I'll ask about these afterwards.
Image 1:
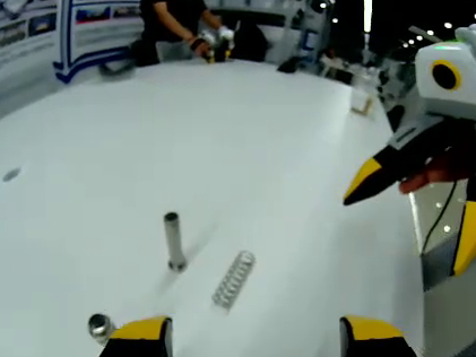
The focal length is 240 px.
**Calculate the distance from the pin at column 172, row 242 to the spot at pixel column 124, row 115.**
approx. 41.4 centimeters

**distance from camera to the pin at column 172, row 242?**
approx. 17.1 centimeters

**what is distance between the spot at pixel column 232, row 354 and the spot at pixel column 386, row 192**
approx. 33.2 centimeters

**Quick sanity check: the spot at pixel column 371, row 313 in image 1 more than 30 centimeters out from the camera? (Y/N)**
N

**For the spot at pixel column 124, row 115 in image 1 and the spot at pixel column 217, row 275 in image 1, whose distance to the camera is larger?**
the spot at pixel column 124, row 115 in image 1

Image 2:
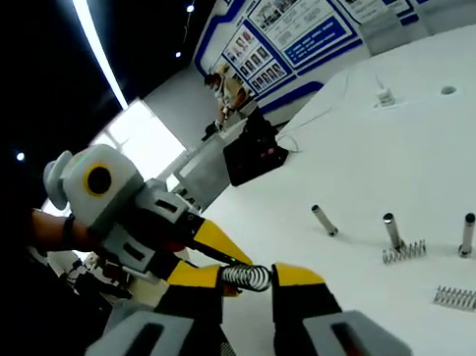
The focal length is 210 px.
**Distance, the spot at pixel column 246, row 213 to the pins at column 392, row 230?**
approx. 38.6 centimeters

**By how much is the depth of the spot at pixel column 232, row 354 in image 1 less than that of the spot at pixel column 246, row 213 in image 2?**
38.6 centimeters

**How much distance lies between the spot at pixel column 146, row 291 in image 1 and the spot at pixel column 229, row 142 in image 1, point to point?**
approx. 28.3 centimeters

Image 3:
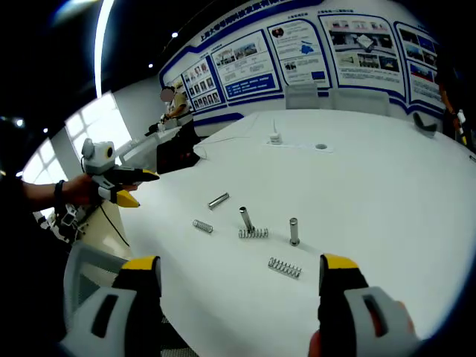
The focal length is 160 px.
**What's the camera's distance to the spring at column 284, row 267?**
approx. 20.2 centimeters

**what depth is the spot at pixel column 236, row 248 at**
approx. 26.0 centimeters

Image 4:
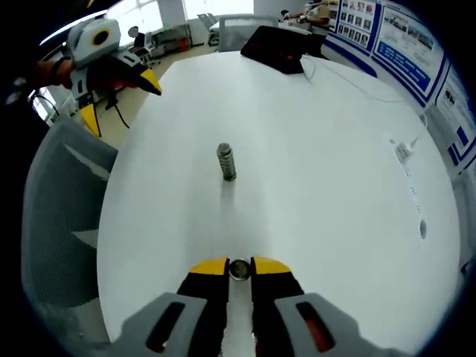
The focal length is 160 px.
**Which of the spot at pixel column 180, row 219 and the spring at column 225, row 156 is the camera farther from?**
the spot at pixel column 180, row 219

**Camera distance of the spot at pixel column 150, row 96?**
approx. 30.8 centimeters

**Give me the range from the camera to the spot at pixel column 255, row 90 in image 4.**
approx. 28.3 centimeters

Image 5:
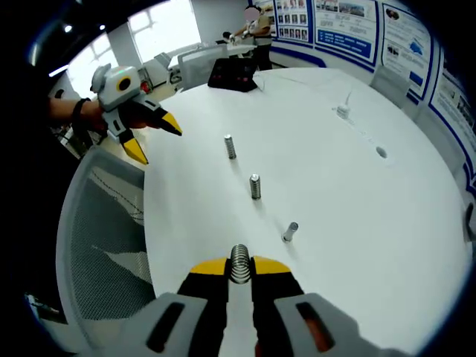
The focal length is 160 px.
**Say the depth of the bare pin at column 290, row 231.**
approx. 18.3 centimeters

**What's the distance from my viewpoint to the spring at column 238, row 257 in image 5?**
approx. 11.5 centimeters

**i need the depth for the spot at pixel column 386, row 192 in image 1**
approx. 33.4 centimeters

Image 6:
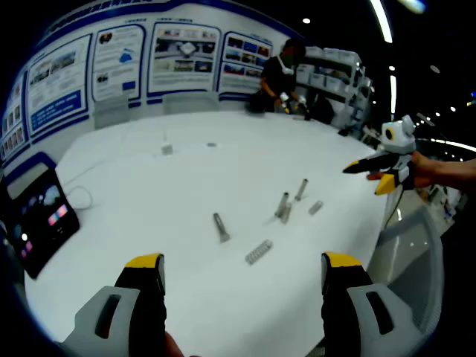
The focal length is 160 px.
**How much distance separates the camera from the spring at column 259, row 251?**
approx. 24.0 centimeters

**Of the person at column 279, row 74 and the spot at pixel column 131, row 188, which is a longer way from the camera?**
the person at column 279, row 74

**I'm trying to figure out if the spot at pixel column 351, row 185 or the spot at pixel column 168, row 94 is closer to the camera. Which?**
the spot at pixel column 351, row 185

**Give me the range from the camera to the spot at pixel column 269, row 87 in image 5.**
approx. 52.1 centimeters

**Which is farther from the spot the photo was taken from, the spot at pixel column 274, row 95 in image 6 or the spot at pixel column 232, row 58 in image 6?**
the spot at pixel column 232, row 58 in image 6

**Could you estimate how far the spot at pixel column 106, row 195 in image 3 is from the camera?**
approx. 19.8 centimeters

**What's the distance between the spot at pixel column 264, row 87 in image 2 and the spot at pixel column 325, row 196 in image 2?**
approx. 345.7 centimeters

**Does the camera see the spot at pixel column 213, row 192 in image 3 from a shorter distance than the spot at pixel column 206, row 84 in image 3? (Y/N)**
Y

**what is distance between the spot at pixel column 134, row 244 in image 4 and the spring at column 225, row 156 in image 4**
approx. 16.2 centimeters

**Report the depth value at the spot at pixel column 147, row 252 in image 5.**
approx. 23.1 centimeters

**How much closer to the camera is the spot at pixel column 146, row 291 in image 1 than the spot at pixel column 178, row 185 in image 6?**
18.6 centimeters

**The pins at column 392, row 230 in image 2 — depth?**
approx. 15.8 centimeters

